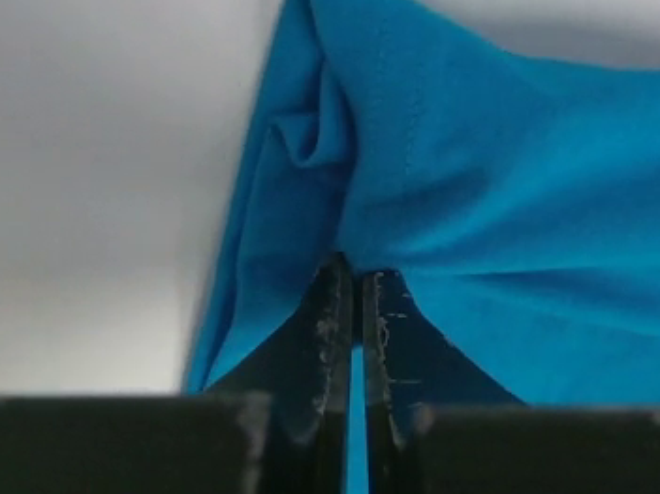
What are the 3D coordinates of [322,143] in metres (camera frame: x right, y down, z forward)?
(-0.002, -0.021, 0.145)

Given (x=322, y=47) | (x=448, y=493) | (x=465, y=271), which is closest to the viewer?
(x=448, y=493)

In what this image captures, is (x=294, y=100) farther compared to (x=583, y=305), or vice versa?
(x=583, y=305)

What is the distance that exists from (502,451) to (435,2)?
121 mm

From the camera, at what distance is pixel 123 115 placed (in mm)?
126

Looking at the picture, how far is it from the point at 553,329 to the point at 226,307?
0.092 metres

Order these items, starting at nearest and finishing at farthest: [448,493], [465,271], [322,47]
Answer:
[448,493], [322,47], [465,271]

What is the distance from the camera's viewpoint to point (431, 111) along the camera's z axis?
147 millimetres

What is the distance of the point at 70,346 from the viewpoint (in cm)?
14.3

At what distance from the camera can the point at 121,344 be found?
14.7cm

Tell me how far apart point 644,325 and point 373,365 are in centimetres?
13.3

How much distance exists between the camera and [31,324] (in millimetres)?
138

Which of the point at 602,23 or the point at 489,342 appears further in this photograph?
the point at 489,342

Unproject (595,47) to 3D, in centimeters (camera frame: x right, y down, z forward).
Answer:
(5.9, -4.5, 15.7)

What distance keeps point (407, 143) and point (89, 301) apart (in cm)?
6.9

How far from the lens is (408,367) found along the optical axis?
0.289 ft

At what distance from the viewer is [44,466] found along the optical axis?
0.034m

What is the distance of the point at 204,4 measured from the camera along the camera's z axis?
0.123 meters

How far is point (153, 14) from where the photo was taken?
120 mm

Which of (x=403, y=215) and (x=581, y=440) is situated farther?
(x=403, y=215)

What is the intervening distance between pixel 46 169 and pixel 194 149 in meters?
0.025

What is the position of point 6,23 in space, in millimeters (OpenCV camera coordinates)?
(-50, -35, 113)

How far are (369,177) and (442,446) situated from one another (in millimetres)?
118
